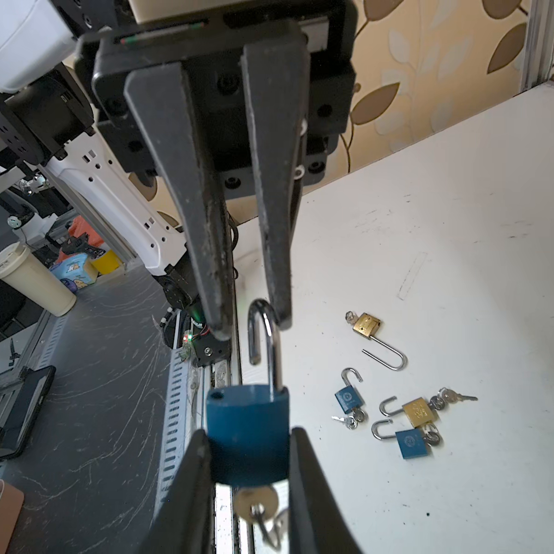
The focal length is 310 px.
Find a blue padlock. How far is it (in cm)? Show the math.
Location: (247, 410)
Endpoints: (209, 393), (288, 392)
Span in pixels = √((288 − 209)² + (393 − 392)²) = 79 px
Physical span ≈ 2.4 cm
Distance from the camera = focal length × physical span ÷ span in pixels = 310 × 2.4 ÷ 79 = 9.4 cm
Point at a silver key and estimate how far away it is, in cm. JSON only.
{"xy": [447, 393], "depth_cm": 34.7}
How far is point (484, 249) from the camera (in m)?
0.444
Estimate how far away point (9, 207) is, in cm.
122.2
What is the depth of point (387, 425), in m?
0.353
